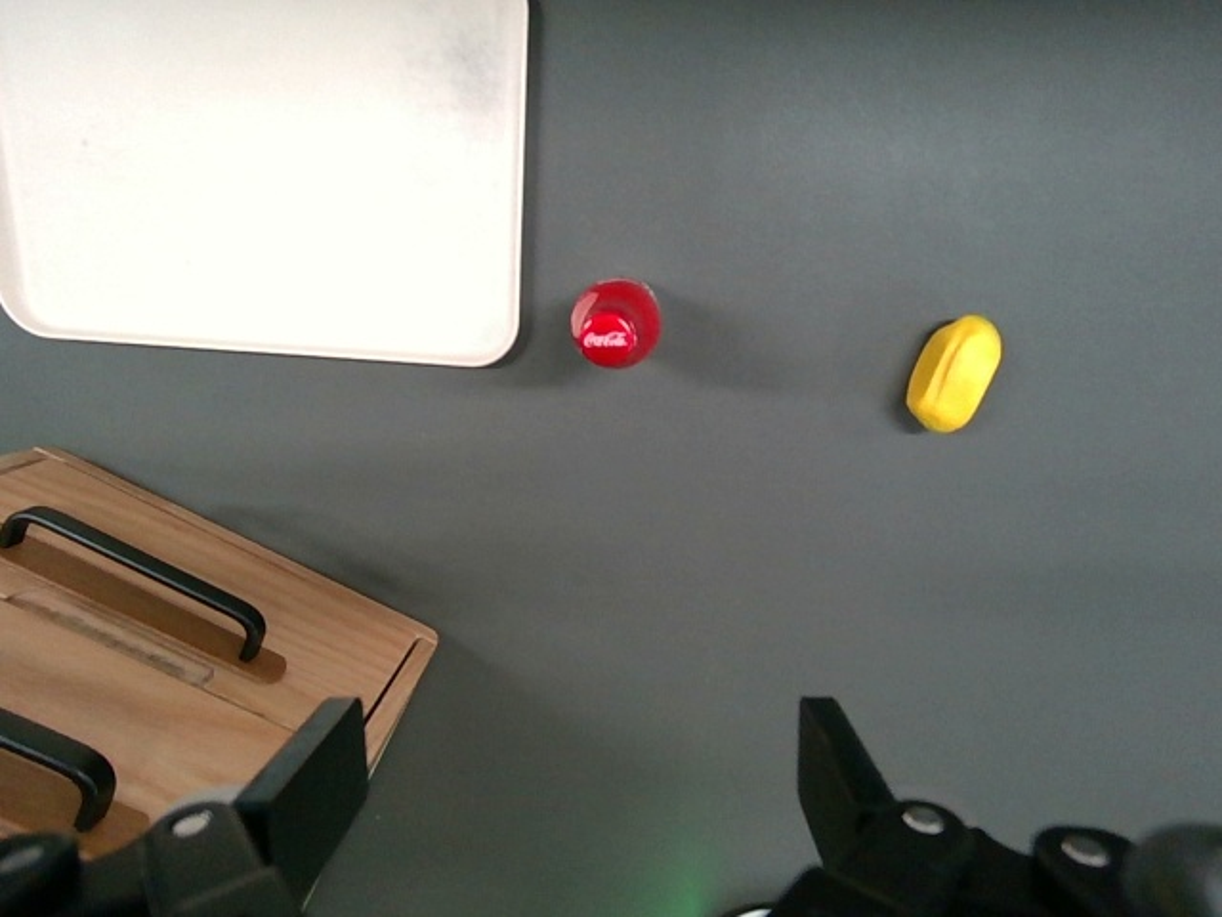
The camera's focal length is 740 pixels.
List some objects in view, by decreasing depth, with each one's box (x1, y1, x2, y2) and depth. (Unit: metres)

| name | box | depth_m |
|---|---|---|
| white tray | [0, 0, 527, 367] | 0.505 |
| yellow oblong object | [907, 315, 1002, 432] | 0.489 |
| wooden drawer box | [0, 449, 437, 856] | 0.410 |
| red coca-cola bottle | [571, 279, 661, 369] | 0.350 |

